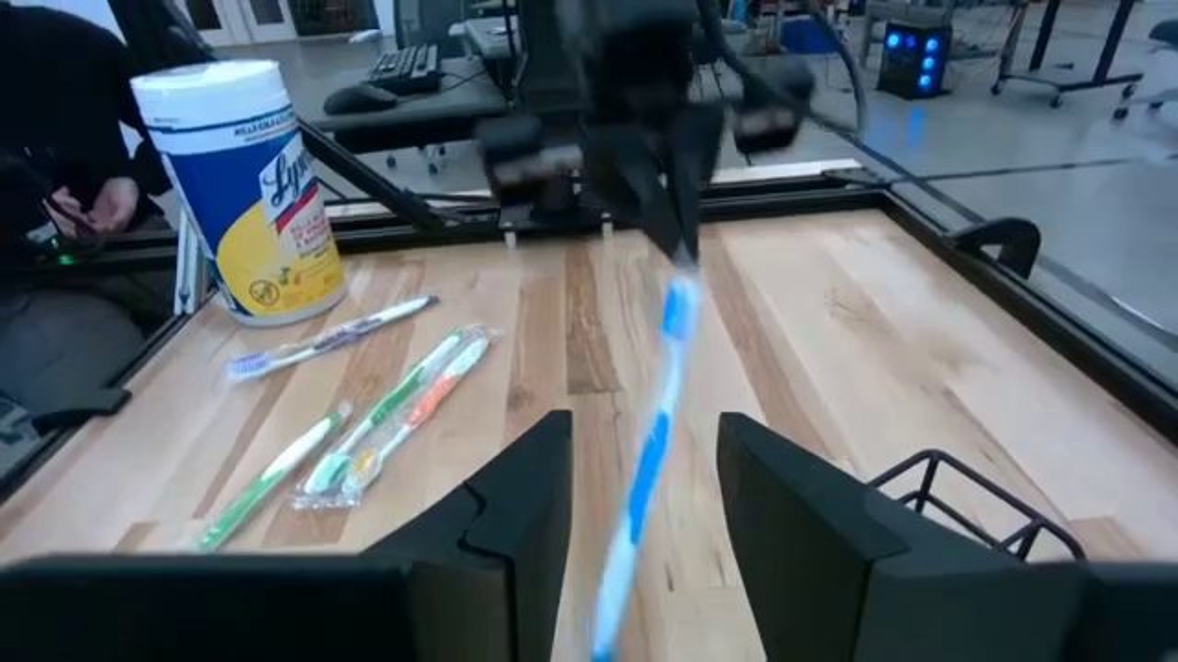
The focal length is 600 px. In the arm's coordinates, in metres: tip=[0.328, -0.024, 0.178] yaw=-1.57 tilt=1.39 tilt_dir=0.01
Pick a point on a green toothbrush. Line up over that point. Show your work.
Green toothbrush: pixel (328, 471)
Spot straight below the gripper: below the image
Offset right in the image ≈ -0.186 m
Offset up in the image ≈ 0.189 m
Image right, in the arm's axes = (cos(yaw), sin(yaw)) = (cos(-1.57), sin(-1.57)) = (0.001, -1.000)
Image up, in the arm's axes = (-sin(yaw), cos(yaw)) = (1.000, 0.001)
Move = offset right × image right + offset up × image up = -0.186 × (0.001, -1.000) + 0.189 × (1.000, 0.001) = (0.189, 0.186) m
Goal = tip + move = (0.328, -0.024) + (0.189, 0.186) = (0.517, 0.162) m
Length of the move = √(0.189² + 0.186²) = 0.265 m
Already lined up (within 0.02 m)? 0.265 ≥ 0.02, so no
